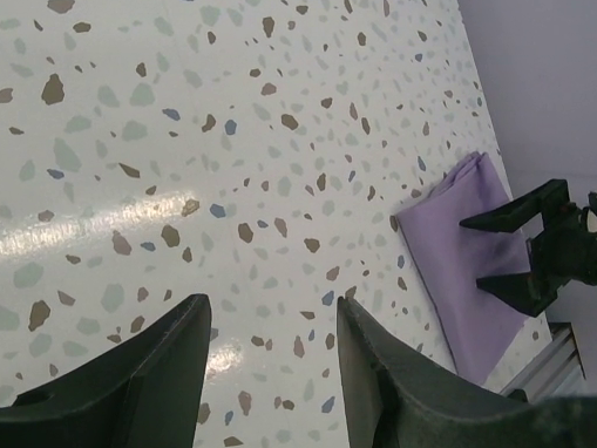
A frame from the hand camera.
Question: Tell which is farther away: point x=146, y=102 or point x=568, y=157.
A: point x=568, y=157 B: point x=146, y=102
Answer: A: point x=568, y=157

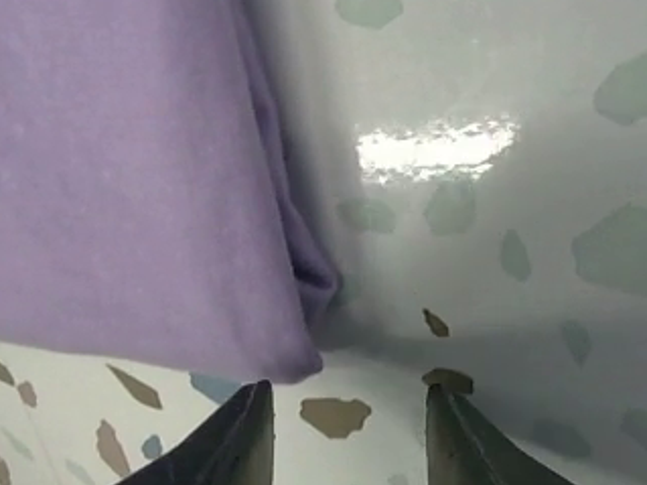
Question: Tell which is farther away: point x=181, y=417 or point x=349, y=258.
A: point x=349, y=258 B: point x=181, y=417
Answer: B: point x=181, y=417

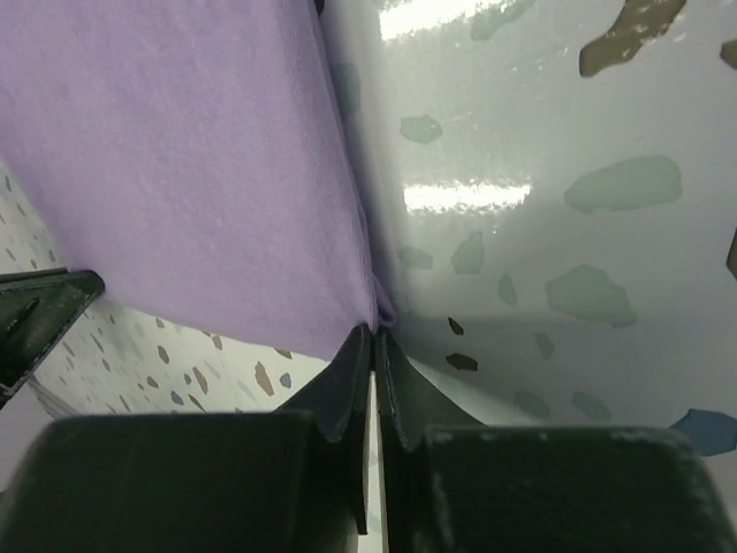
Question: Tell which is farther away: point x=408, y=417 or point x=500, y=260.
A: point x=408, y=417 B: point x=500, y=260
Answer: B: point x=500, y=260

